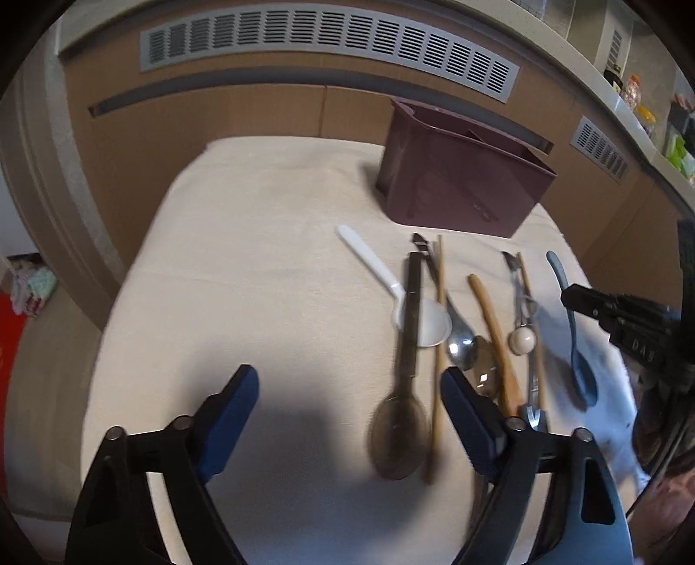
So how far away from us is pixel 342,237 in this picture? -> 22.5 centimeters
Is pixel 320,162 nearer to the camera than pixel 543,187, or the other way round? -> pixel 543,187
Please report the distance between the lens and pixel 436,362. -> 17.0 centimeters
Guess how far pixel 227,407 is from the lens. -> 7.7 centimeters
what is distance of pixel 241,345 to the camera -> 15.5 centimeters
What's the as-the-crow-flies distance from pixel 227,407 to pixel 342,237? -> 17.5 centimeters
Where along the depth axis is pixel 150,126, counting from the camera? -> 28.2 centimeters
